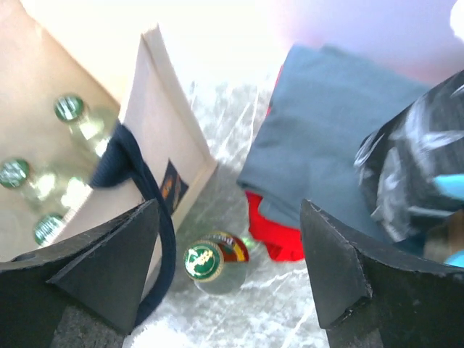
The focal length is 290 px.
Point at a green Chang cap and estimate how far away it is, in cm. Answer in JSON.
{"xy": [69, 105], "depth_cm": 26.0}
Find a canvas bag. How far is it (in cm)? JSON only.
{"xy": [39, 72], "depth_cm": 25.6}
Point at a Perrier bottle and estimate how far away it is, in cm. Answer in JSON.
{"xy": [216, 260], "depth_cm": 19.7}
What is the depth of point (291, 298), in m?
0.36
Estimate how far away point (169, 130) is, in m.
0.24
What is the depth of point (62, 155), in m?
0.33
